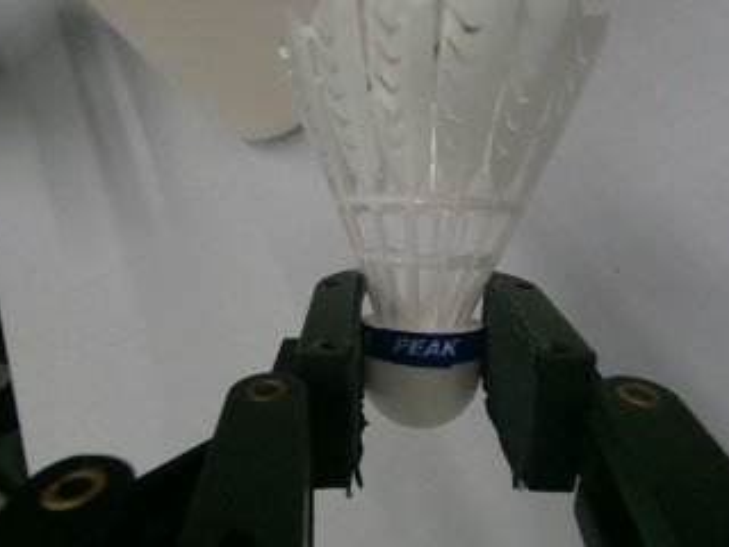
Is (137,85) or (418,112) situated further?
(137,85)

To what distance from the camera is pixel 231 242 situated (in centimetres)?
23.4

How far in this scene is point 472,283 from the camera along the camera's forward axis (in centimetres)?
7.7

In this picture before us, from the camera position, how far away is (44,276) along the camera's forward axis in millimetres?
259

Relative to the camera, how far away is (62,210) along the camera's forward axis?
0.27m

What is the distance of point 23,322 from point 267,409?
0.817 feet

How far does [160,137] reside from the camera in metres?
0.27

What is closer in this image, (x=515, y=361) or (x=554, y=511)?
(x=515, y=361)

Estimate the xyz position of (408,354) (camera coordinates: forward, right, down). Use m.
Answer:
(0.081, 0.007, 0.013)

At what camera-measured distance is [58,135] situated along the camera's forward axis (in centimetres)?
29.3

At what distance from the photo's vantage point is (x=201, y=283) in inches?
9.09

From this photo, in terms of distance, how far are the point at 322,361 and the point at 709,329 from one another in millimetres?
160

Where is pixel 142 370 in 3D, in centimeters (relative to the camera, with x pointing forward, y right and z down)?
(22.4, -10.0, 4.4)

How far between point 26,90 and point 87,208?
0.378 feet

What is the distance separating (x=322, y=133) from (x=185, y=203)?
0.647ft

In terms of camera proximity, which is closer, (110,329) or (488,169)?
(488,169)

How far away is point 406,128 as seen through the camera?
0.07m

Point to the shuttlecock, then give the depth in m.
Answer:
[422,229], 0.072 m
